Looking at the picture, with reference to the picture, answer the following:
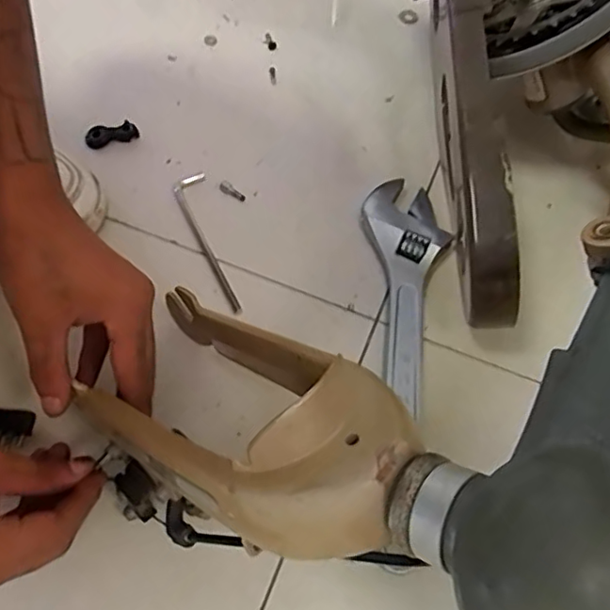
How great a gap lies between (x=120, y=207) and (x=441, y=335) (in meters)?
0.279

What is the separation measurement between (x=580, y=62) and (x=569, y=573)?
36.5cm

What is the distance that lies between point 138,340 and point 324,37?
1.272 ft

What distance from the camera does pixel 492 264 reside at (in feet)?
1.175

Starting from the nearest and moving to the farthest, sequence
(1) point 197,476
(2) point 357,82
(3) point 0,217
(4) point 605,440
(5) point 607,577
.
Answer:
(5) point 607,577
(4) point 605,440
(1) point 197,476
(3) point 0,217
(2) point 357,82

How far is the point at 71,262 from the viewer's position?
0.316 m

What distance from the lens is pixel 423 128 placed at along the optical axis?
1.725 ft

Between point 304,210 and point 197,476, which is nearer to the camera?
point 197,476

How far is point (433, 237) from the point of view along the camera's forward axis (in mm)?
457

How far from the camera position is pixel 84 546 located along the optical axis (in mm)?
353

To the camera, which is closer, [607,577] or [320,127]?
[607,577]

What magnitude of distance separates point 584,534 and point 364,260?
300 mm

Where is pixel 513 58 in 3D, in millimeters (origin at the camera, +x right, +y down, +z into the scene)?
(146, -173, 401)

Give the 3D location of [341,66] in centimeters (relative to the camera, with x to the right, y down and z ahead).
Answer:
(3.5, -23.1, 55.3)

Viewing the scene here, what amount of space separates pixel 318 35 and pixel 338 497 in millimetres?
482

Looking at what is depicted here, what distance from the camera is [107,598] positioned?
0.343 metres

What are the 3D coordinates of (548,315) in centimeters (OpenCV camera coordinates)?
(19.1, 0.8, 44.8)

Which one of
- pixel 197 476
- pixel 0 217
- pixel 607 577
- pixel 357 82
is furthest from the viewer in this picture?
pixel 357 82

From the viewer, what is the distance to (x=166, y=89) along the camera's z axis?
533mm

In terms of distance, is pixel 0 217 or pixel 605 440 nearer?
pixel 605 440

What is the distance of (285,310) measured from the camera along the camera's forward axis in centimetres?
43.4

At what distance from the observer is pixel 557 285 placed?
465 mm
